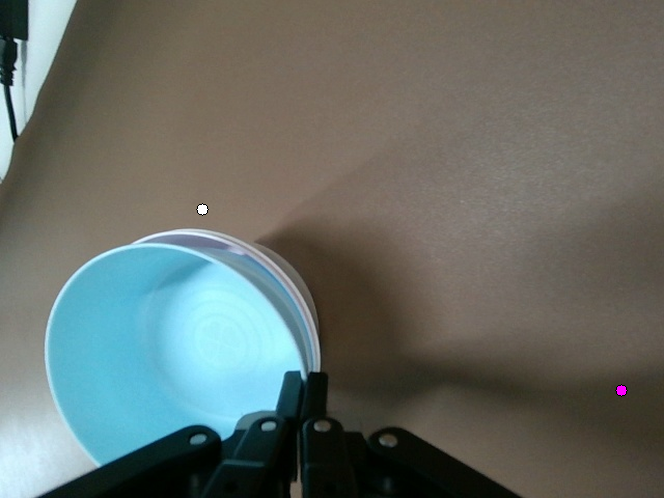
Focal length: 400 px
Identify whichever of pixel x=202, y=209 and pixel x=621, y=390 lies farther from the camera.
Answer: pixel x=202, y=209
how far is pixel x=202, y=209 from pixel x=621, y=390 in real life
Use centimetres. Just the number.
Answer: 24.8
